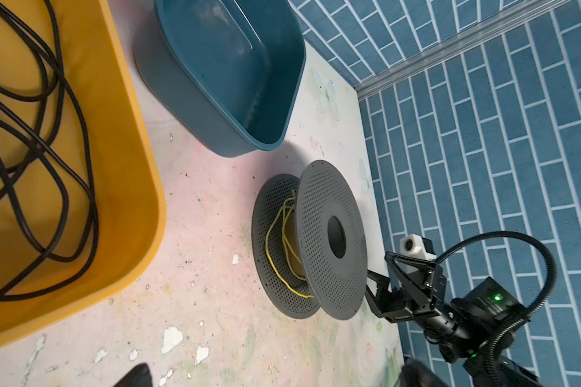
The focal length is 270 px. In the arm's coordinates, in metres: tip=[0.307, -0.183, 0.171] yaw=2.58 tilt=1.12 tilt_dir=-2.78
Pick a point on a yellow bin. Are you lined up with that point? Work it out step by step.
Yellow bin: at (132, 185)
Spot straight below the gripper: (86, 347)
Gap right in the image: about -0.008 m, ignoring height (the point only appears right of the landing spot because of the viewpoint)
Gap up in the image: about 0.097 m
Image right, in the arm's axes = (cos(yaw), sin(yaw)) = (cos(2.58), sin(2.58)) = (-0.846, 0.533)
Image up, in the arm's axes = (-sin(yaw), cos(yaw)) = (-0.533, -0.846)
Move = gap right * image right + gap up * image up = -0.008 * (-0.846, 0.533) + 0.097 * (-0.533, -0.846) = (-0.045, -0.086) m
New position = tip + move = (0.307, -0.183) + (-0.045, -0.086) = (0.262, -0.269) m
Distance to move = sqrt((-0.045)^2 + (-0.086)^2) = 0.097 m
Lined up (within 0.02 m)? 0.097 >= 0.02, so no
